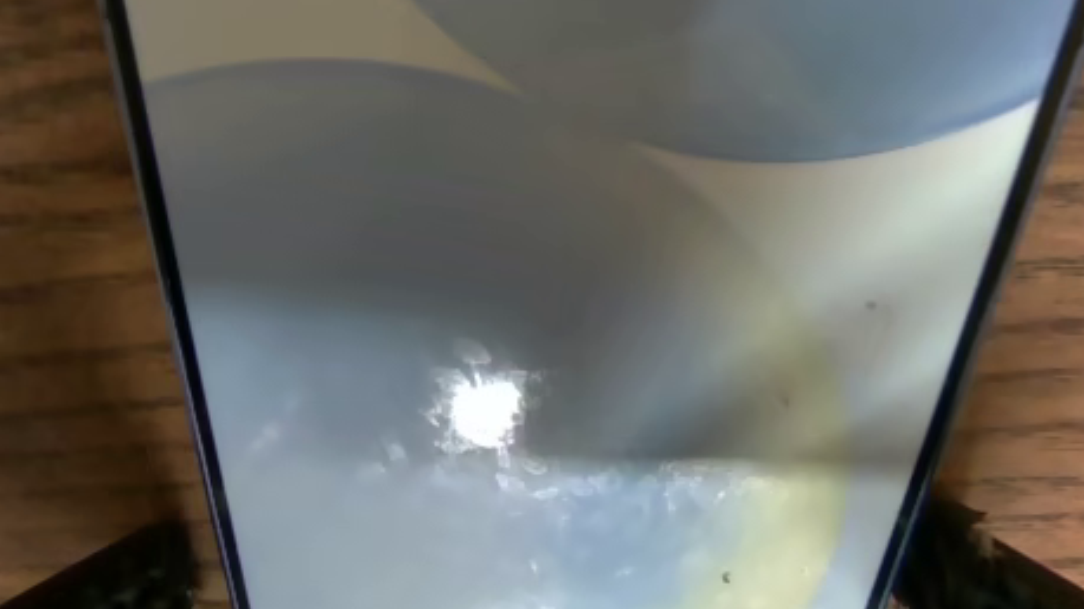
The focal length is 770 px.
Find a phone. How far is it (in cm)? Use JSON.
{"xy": [589, 126], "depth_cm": 6.2}
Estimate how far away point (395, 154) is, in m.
0.06
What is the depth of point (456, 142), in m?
0.06
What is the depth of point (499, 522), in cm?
8.3
